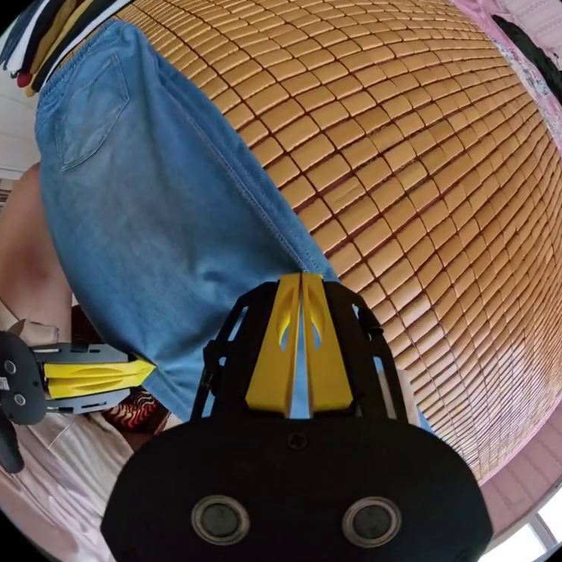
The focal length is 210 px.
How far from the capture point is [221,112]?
0.153 metres

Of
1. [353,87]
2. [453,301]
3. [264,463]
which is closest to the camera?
[264,463]

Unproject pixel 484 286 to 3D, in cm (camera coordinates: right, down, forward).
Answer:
(25.9, 0.9, 19.3)

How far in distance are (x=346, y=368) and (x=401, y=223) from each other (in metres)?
0.167

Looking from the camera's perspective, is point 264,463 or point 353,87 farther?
point 353,87

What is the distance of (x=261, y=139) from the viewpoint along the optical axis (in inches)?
6.40

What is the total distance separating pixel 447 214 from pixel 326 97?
175mm

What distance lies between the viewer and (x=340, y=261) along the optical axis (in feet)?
0.596

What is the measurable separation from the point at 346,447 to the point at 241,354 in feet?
0.155

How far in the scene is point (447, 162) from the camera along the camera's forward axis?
0.166m

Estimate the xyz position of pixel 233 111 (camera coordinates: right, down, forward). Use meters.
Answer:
(-0.048, -0.156, 0.157)

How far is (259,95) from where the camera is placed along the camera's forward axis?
6.07 inches

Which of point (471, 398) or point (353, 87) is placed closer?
point (353, 87)

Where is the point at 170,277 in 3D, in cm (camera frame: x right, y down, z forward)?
(-10.5, -0.3, 18.7)

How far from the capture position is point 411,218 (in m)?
0.178

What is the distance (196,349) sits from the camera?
19.9 centimetres

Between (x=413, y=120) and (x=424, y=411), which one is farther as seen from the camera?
(x=424, y=411)

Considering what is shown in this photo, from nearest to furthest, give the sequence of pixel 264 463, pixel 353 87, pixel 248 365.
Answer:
pixel 264 463 < pixel 248 365 < pixel 353 87

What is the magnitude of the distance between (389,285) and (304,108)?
0.187 metres

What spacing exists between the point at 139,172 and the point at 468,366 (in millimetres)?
461

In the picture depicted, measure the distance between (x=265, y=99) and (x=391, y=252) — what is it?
19.0 cm

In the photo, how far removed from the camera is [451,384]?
212 mm

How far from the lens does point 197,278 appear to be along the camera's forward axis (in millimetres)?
185
